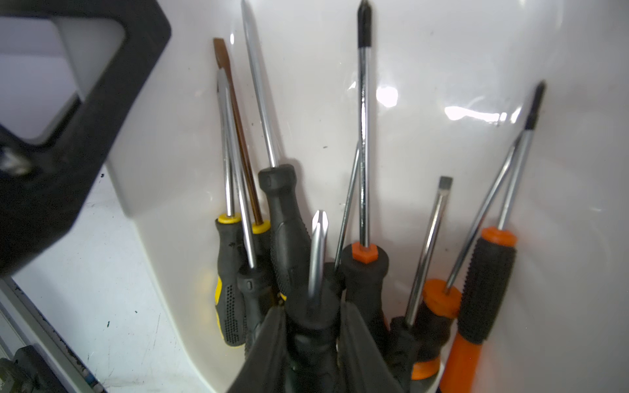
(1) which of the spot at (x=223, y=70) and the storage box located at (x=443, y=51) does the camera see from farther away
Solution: The spot at (x=223, y=70), I'd say.
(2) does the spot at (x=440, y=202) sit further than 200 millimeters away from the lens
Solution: nope
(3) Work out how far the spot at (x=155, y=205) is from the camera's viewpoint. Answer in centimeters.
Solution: Close to 9.7 centimeters.
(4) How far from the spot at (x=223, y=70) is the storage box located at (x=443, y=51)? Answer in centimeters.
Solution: ~9.9 centimeters
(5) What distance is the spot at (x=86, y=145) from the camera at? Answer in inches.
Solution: About 2.6 inches.
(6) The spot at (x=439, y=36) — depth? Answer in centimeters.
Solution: The spot at (x=439, y=36) sits about 8.6 centimeters away.
